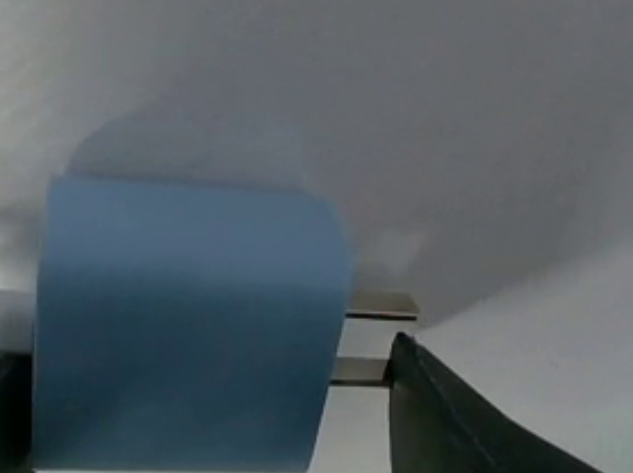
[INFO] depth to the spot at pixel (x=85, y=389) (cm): 12.1
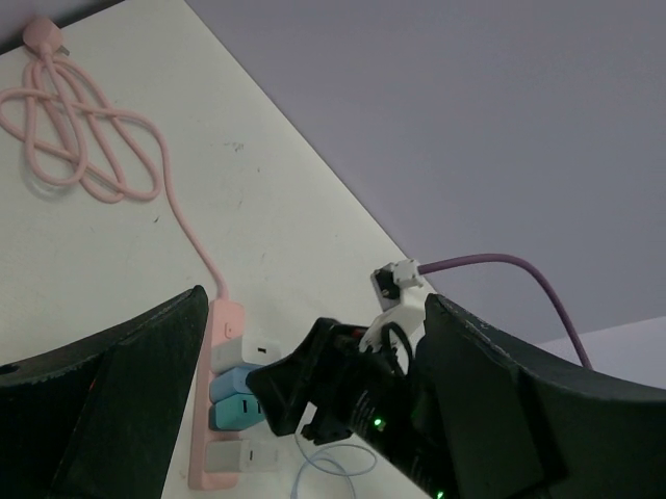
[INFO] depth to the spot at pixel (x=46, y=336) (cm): 36.1
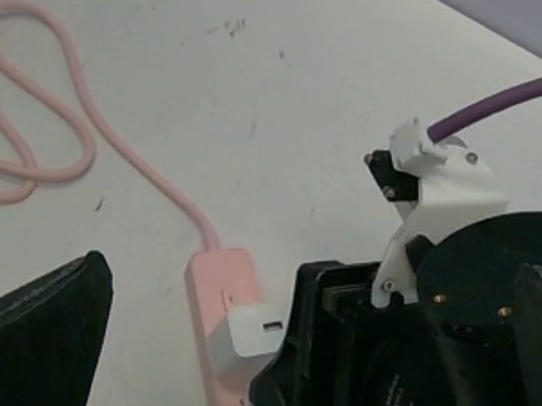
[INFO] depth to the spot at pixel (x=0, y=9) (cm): 56.0
